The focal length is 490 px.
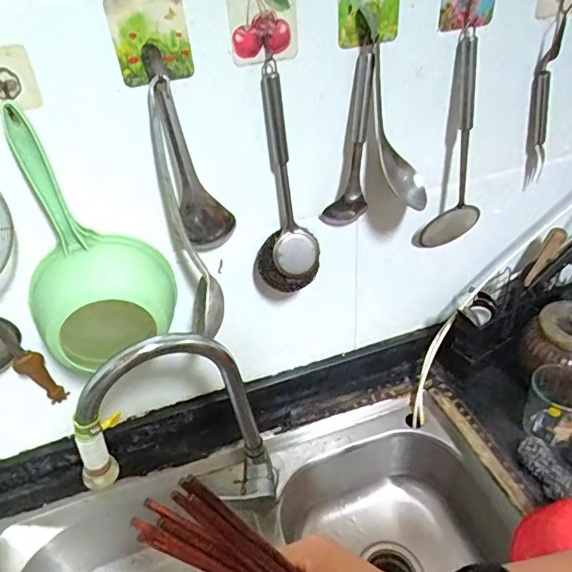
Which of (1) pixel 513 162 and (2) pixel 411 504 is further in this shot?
(1) pixel 513 162

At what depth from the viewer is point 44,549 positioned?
2.343 ft

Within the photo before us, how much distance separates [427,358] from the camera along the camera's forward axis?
2.739 ft

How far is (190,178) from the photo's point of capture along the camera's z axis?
1.855 ft

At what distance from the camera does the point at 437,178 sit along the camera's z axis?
72.1 centimetres

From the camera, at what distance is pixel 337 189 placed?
0.67 meters

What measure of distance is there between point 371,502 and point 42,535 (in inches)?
20.92

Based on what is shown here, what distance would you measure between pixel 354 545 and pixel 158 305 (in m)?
0.56

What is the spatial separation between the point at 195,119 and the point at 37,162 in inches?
7.75

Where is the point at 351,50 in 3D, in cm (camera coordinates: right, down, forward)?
(7.6, -27.2, 56.2)

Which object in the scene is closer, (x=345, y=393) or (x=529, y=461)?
(x=529, y=461)

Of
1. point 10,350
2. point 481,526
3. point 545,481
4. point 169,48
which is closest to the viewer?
point 169,48

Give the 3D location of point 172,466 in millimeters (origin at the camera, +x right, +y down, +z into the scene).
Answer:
(-181, 287, 776)

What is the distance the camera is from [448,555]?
2.670 feet

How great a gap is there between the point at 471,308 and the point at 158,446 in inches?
22.15

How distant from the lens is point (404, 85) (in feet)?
2.12

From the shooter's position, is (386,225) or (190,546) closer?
(190,546)

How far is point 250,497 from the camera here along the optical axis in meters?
0.68

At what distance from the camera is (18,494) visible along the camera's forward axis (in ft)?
2.50

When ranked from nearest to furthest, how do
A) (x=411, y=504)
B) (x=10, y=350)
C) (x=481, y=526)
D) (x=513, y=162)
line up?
1. (x=10, y=350)
2. (x=481, y=526)
3. (x=411, y=504)
4. (x=513, y=162)

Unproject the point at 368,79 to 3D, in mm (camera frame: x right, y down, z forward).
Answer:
(99, -246, 583)

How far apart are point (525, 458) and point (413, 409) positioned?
0.19 meters

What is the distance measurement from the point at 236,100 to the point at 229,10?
0.09m
